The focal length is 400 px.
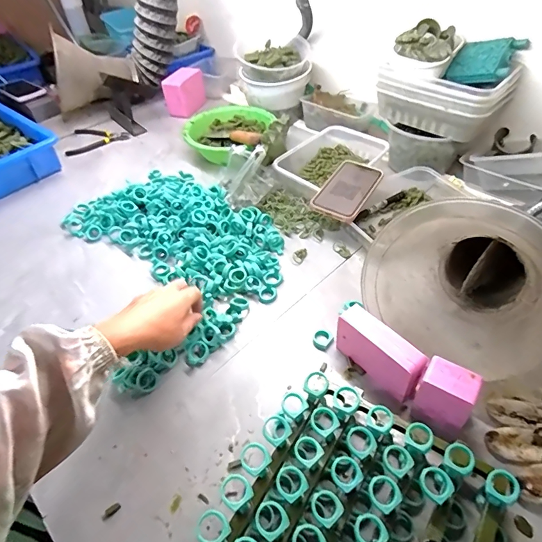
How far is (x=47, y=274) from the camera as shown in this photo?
65.7cm

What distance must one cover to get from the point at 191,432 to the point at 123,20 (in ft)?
4.443

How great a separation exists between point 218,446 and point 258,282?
0.798 ft

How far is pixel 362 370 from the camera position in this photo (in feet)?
1.640

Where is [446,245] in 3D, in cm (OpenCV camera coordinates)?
(22.4, -3.2, 50.7)

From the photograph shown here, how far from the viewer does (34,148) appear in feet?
2.730

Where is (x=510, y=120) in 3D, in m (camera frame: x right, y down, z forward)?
(0.444, -0.278, 0.734)

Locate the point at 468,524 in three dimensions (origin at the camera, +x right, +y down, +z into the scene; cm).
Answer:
(18.6, 23.9, 37.3)

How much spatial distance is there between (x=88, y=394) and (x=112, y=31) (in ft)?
4.458

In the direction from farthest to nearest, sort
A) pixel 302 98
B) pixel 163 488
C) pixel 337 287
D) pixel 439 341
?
pixel 302 98
pixel 337 287
pixel 439 341
pixel 163 488

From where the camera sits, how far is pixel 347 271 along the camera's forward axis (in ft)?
2.058

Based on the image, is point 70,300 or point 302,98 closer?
point 70,300

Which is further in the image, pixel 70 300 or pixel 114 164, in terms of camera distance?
pixel 114 164

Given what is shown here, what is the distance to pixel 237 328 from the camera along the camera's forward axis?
0.565 metres

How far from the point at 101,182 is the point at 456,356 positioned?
2.569 feet

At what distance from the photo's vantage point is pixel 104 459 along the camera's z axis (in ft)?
1.461

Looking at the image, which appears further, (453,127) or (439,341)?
(453,127)

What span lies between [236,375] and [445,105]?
0.562m

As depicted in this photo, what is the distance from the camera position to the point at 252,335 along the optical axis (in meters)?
0.554

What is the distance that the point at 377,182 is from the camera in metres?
0.699

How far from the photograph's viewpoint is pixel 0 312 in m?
0.613

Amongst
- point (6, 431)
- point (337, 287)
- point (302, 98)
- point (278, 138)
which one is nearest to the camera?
point (6, 431)

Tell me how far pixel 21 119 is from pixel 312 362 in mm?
967
